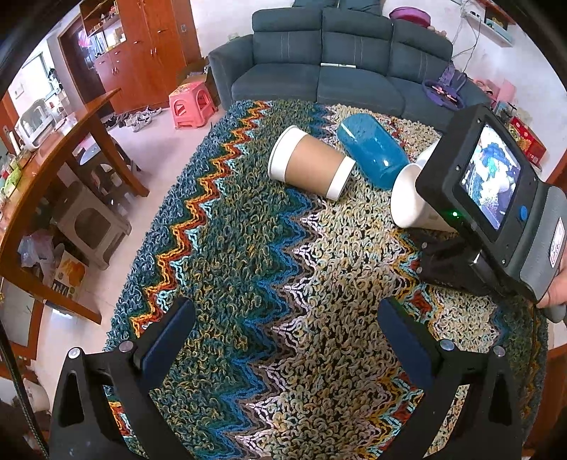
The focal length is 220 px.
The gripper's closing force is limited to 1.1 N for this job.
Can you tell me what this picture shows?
A black two-fingered gripper is held over a patterned rug with several cups on it, in a living room with a dark sofa and a wooden table.
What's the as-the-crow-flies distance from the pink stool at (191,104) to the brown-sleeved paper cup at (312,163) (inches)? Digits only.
65.2
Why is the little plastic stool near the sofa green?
The little plastic stool is pink, not green.
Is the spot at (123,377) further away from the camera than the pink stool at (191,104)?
nope
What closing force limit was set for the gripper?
1.1 N
